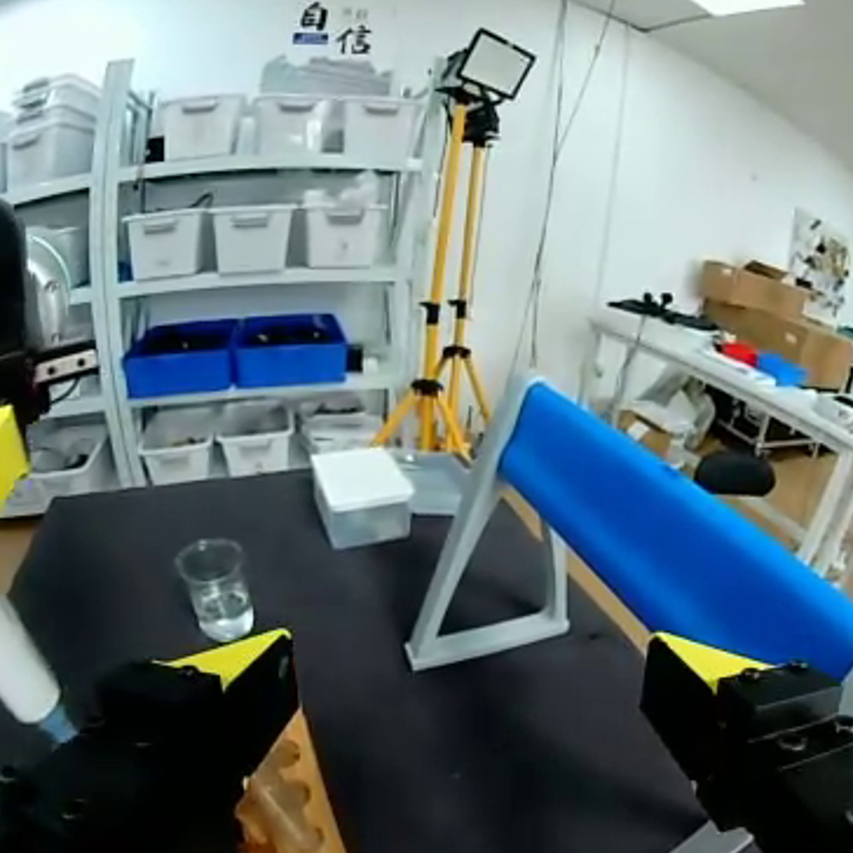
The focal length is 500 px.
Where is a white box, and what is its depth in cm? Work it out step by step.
Location: (362, 490)
Edges: (319, 504), (412, 488)
Apparent size = sqrt((412 - 319)**2 + (504 - 488)**2) = 94 px
Real size ~ 11.2 cm
Distance from the camera = focal length * real size / apparent size = 500 * 11.2 / 94 = 59.6 cm
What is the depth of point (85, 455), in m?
1.591
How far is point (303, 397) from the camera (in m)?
2.199
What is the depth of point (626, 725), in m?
0.378
